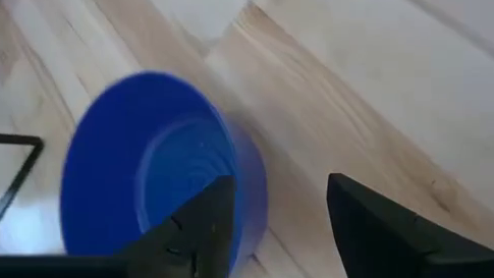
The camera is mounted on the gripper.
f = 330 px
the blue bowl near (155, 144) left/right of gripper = left
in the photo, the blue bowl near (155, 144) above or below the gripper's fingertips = above
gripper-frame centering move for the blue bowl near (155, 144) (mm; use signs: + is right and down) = (-72, 21)
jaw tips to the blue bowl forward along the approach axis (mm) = 94
